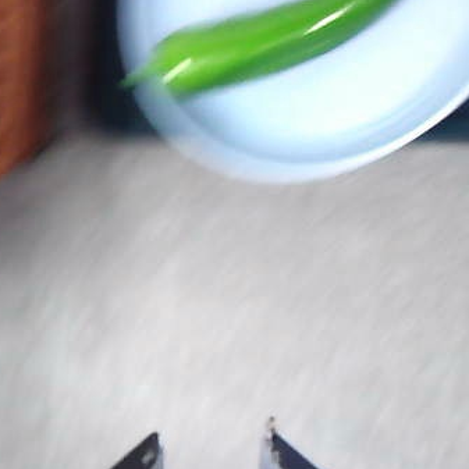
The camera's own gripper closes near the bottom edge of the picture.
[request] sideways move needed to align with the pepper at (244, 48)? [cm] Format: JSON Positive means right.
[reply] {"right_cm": 1.6}
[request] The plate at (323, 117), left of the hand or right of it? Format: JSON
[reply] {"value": "right"}
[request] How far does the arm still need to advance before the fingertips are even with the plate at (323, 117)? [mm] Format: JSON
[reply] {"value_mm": 218}
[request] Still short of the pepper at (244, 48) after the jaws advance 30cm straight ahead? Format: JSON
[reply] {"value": false}
